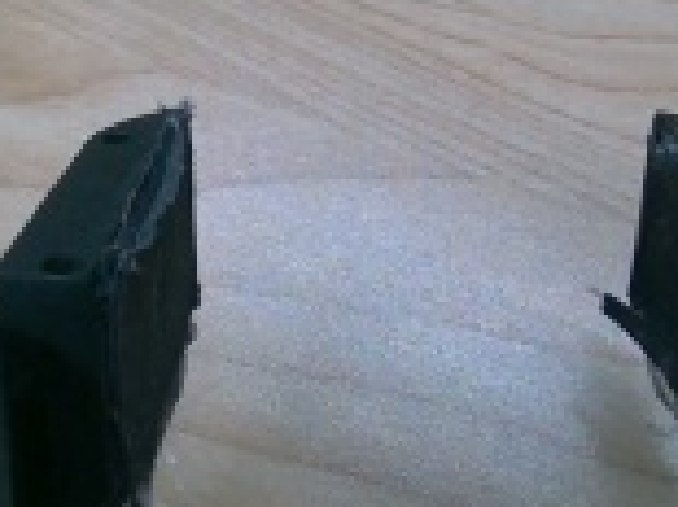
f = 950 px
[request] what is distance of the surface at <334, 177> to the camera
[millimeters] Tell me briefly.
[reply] That's 137 millimetres.
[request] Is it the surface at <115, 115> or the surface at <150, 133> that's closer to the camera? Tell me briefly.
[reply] The nearer one is the surface at <150, 133>.
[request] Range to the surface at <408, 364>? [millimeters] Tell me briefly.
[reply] 123 millimetres or so.
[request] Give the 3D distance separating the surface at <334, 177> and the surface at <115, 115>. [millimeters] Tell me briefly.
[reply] Around 37 millimetres, point to point.
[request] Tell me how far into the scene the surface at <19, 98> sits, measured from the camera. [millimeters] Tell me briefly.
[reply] About 152 millimetres from the camera.
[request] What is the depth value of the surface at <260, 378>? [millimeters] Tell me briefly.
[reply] 124 millimetres.
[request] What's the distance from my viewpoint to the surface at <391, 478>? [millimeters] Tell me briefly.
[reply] Close to 116 millimetres.
